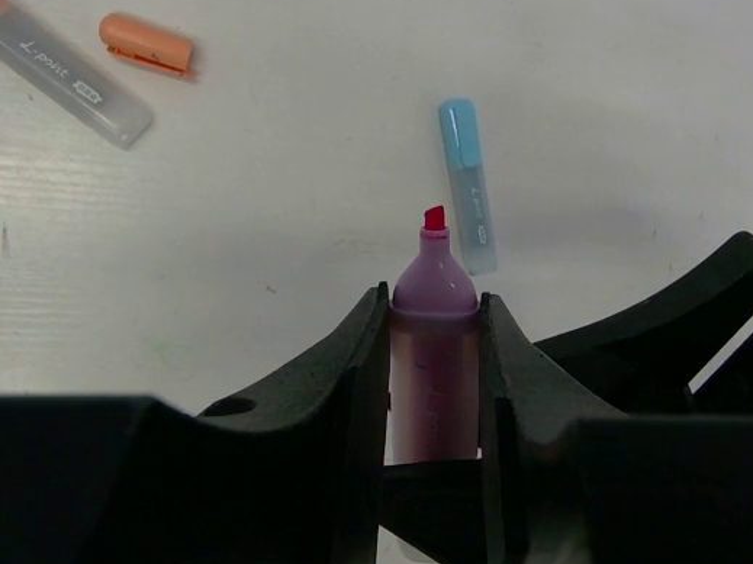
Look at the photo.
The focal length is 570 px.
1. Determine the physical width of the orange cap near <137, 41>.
1.9 cm
